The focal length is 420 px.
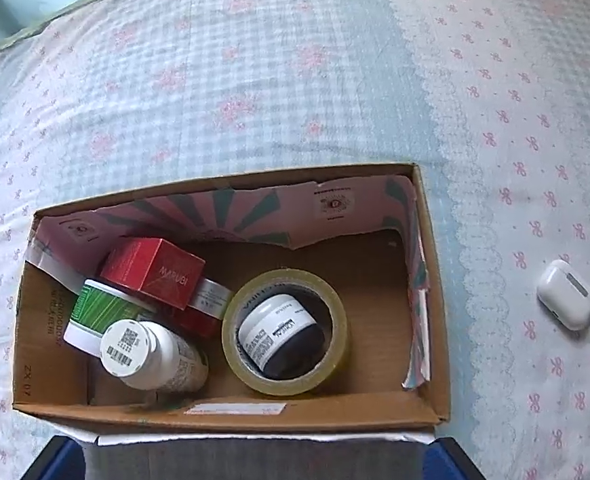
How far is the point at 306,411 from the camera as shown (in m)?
0.25

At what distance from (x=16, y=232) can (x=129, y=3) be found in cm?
41.2

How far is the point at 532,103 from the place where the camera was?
38.0 centimetres

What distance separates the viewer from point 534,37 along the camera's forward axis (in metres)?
0.41

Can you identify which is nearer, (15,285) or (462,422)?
(462,422)

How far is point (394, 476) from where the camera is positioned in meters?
0.28

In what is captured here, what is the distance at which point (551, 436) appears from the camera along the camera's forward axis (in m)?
0.27

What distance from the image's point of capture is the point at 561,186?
343mm

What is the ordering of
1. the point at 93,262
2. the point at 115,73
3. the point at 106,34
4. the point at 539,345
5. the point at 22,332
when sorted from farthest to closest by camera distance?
the point at 106,34, the point at 115,73, the point at 93,262, the point at 539,345, the point at 22,332

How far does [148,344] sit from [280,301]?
102mm

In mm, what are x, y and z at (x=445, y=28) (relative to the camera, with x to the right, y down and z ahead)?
(184, -262, 434)

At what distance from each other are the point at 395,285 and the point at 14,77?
2.288 ft

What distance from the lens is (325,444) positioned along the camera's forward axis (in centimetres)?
29.6

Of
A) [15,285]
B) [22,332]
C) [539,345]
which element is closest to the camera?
[22,332]

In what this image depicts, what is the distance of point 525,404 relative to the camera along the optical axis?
0.924ft

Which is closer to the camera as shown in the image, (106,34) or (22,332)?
(22,332)

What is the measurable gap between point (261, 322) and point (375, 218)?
124 millimetres

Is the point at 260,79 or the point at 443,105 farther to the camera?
the point at 260,79

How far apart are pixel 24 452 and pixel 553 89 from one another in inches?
27.68

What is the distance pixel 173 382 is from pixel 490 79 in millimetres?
432

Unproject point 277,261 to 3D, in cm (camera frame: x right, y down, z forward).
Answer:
(-1.5, 1.9, 35.6)

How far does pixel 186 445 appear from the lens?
0.31 metres

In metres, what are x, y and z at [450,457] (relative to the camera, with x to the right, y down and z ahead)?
(0.043, 0.054, 0.093)
